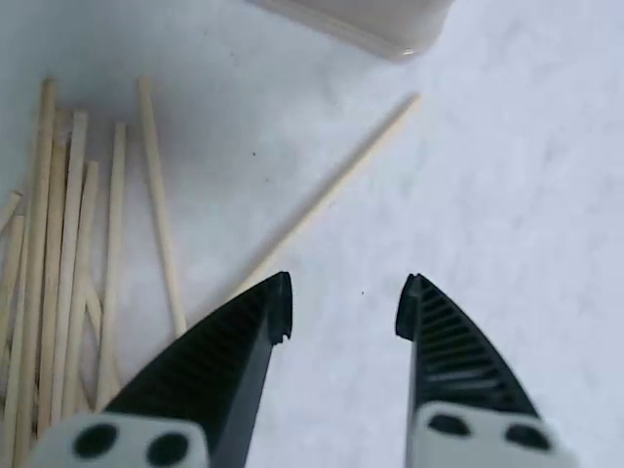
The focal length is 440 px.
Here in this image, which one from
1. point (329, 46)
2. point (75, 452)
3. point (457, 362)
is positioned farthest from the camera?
point (329, 46)

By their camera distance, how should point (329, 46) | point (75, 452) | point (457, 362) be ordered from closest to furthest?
point (75, 452)
point (457, 362)
point (329, 46)

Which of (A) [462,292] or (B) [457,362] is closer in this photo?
(B) [457,362]

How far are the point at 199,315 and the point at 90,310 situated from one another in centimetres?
4.8

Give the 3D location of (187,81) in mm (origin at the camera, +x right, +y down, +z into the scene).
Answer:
(-52, -64, 194)

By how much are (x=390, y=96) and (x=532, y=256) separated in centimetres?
9.6

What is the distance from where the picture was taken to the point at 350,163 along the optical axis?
0.643 ft

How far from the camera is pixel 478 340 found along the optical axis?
101 mm

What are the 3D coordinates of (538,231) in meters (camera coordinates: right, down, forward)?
(0.103, 0.002, 0.198)

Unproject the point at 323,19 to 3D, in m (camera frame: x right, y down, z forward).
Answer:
(0.007, -0.089, 0.189)

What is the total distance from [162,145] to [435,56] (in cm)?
12.6

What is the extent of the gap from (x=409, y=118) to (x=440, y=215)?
0.148 ft

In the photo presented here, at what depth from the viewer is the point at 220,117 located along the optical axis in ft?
0.64

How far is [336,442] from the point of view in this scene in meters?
0.20

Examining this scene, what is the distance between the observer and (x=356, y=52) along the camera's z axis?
19.3 cm

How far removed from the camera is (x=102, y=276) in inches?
7.81

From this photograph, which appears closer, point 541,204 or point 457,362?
point 457,362

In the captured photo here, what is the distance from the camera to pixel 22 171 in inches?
7.76

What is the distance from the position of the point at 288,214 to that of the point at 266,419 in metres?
0.09

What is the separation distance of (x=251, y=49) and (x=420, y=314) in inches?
5.47

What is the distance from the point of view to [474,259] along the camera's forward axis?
19.9cm

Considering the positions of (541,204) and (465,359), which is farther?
(541,204)

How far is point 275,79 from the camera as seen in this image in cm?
19.4
